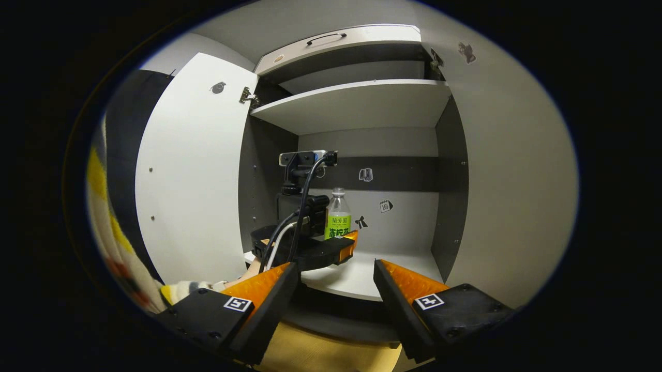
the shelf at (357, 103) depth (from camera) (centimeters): 32.9
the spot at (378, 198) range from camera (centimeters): 48.5
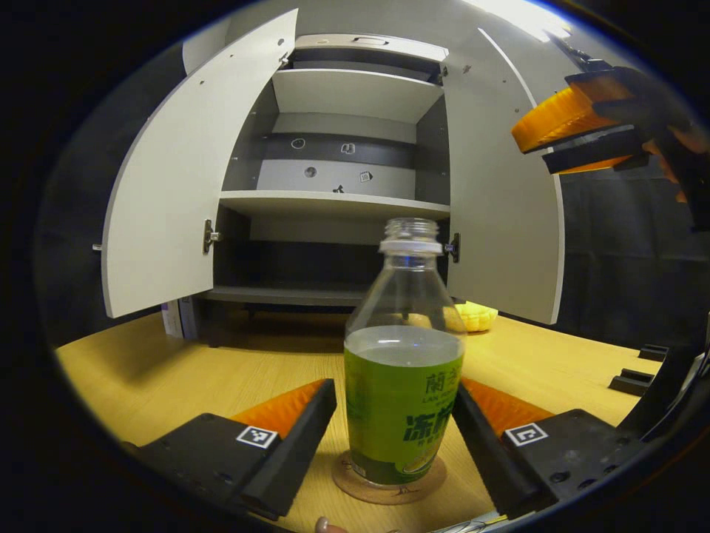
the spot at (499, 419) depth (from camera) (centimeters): 7.0
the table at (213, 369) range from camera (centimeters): 31.5
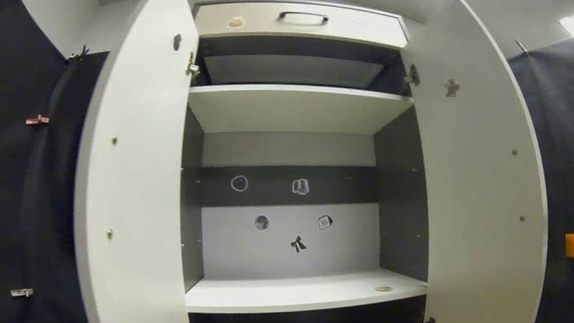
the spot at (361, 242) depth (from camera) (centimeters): 66.9
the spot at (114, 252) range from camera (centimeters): 21.3
